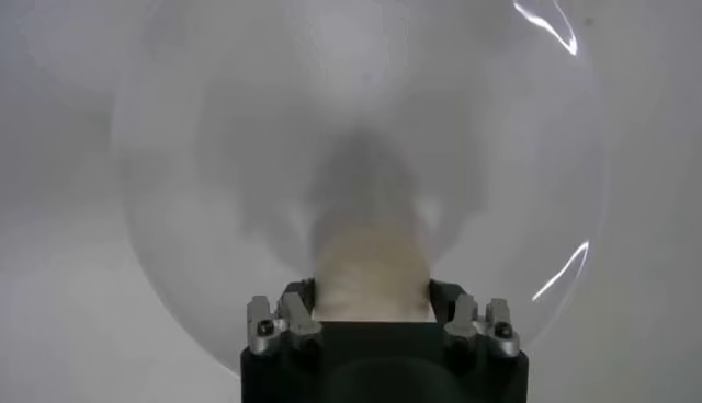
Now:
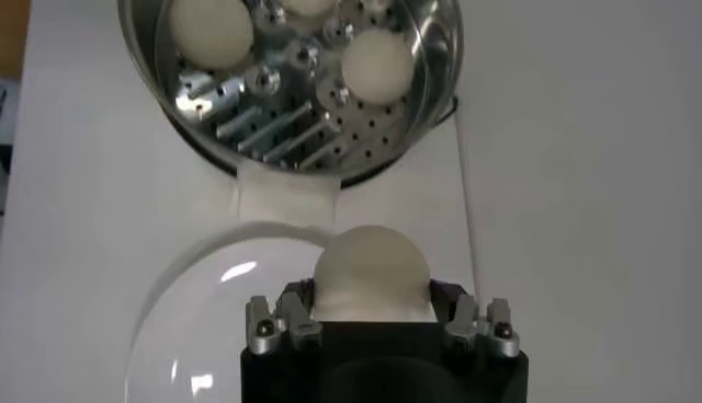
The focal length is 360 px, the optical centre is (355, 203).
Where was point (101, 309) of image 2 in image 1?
[74, 63]
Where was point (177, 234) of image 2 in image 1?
out of view
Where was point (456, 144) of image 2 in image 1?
out of view
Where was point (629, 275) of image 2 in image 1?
out of view
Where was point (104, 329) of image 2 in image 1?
[84, 99]
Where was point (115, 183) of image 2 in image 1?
out of view
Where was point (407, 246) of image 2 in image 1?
moved
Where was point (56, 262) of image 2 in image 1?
out of view
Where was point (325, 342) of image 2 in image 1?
on the gripper
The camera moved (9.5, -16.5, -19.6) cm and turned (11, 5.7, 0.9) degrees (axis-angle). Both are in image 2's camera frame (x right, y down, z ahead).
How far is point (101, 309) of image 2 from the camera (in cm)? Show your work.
Same point in image 1: (74, 63)
Lens distortion: small
Without the rotation = (74, 63) rotated by (-11, -5.7, -0.9) degrees = (28, 134)
Parallax in y = 134 - 309 = -175 px
Pixels from centre = 134 - 203 = -69 px
Depth = (focal length × move down - pixels from centre × move ahead) / parallax = (360 × (-16.5) - (-69) × (-19.6)) / (-175) = (-5940 - 1352.4) / (-175) = -7292.4 / (-175) = 41.7 cm
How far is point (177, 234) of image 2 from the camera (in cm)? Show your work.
Same point in image 1: out of view, so can't triangulate
Depth ≈ 44.5 cm
